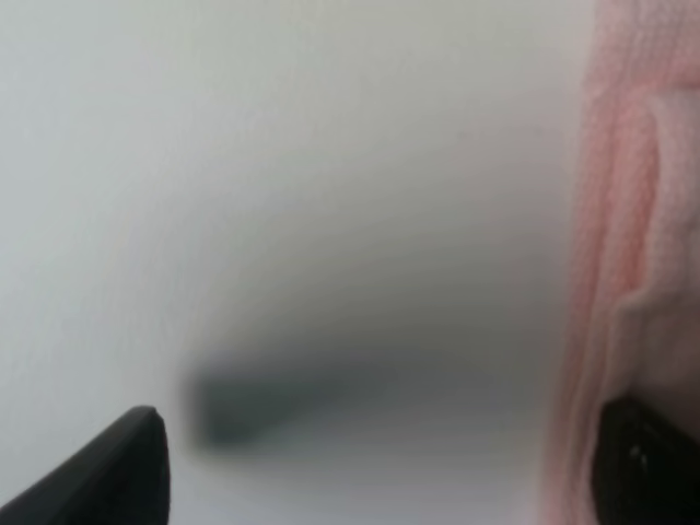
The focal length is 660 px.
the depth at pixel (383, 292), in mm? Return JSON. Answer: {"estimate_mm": 112}
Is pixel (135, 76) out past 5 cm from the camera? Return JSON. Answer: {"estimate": true}
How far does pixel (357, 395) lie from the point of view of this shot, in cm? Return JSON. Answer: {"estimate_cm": 12.4}
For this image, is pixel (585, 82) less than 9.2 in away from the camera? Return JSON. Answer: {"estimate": true}
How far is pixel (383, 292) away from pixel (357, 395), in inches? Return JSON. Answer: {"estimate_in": 0.9}
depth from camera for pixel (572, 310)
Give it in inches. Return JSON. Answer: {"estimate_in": 4.5}
